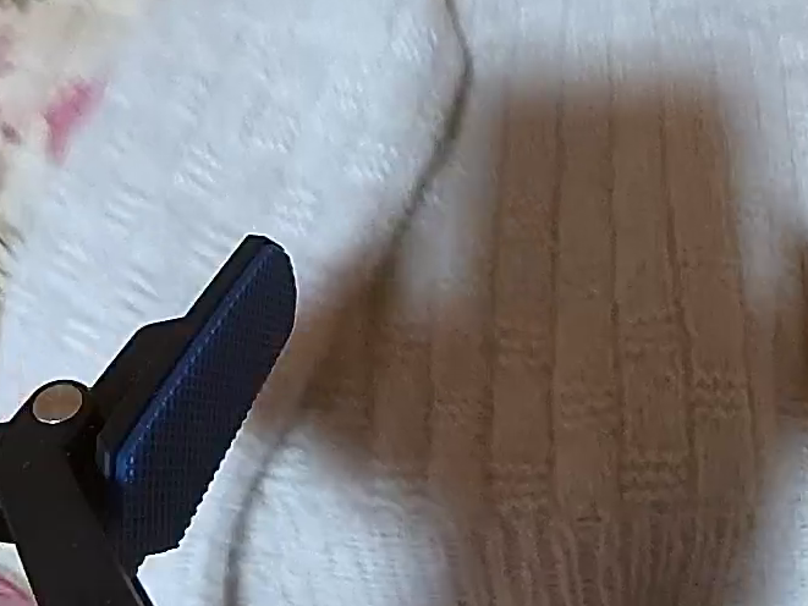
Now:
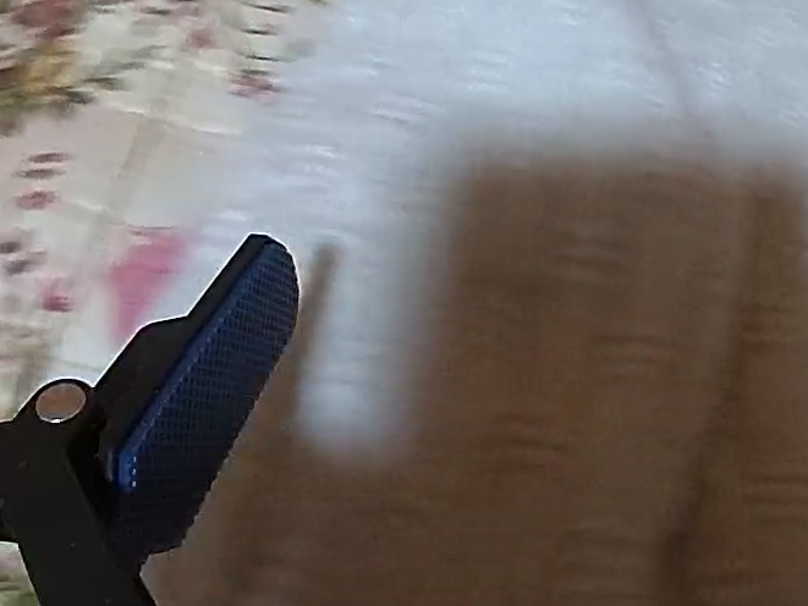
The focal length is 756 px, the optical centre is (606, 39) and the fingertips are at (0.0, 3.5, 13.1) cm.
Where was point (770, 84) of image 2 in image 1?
out of view
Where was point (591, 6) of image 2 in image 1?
out of view
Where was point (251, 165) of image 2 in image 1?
[147, 38]
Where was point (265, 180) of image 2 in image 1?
[151, 46]
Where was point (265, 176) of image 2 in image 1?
[151, 44]
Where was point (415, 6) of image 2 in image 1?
out of view
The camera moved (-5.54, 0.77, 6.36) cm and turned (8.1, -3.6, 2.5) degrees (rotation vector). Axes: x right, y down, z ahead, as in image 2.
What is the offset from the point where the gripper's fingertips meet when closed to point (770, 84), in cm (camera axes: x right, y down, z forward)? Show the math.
Same point in image 1: out of view, so can't triangulate
Depth by eye ≈ 20.1 cm
Right of the camera = (x - centre x) × depth / focal length = (770 - 606) × 20.1 / 756 = 4.4 cm
Down from the camera = (y - centre y) × depth / focal length = (84 - 39) × 20.1 / 756 = 1.2 cm
Offset = (right, down, depth) - fingertips = (4.4, 1.2, 20.1) - (0.0, 3.5, 13.1) = (4.4, -2.3, 7.0) cm
Would closing now pinch that exact spot? no
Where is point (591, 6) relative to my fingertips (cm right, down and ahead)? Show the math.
Same point in image 1: out of view, so can't triangulate
Depth by eye ≈ 18.1 cm
Right of the camera = (x - centre x) × depth / focal length = (591 - 606) × 18.1 / 756 = -0.4 cm
Down from the camera = (y - centre y) × depth / focal length = (6 - 39) × 18.1 / 756 = -0.8 cm
Offset = (right, down, depth) - fingertips = (-0.4, -0.8, 18.1) - (0.0, 3.5, 13.1) = (-0.4, -4.3, 5.0) cm
Would closing now pinch that exact spot? no
